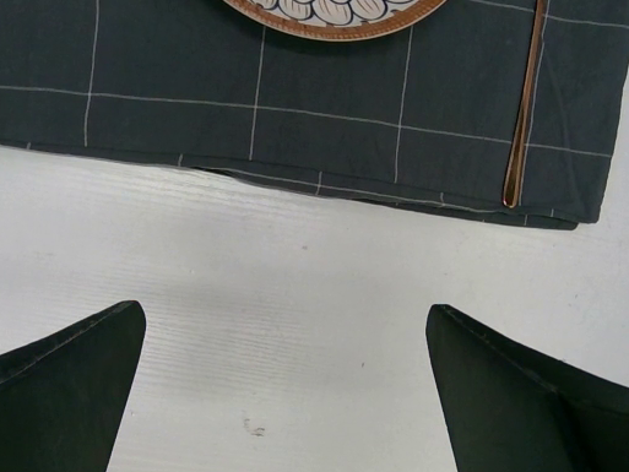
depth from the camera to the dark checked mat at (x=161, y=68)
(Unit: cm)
The depth is 28.3cm.
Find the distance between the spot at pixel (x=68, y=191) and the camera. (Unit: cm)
Depth: 28.5cm.
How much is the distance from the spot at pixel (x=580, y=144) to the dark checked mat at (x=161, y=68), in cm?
Looks like 28.9cm.
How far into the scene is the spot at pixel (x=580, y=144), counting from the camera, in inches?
It's roughly 13.6in from the lens.
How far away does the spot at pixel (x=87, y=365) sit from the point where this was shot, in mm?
I'd estimate 109mm.
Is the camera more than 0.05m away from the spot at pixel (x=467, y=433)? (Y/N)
Y
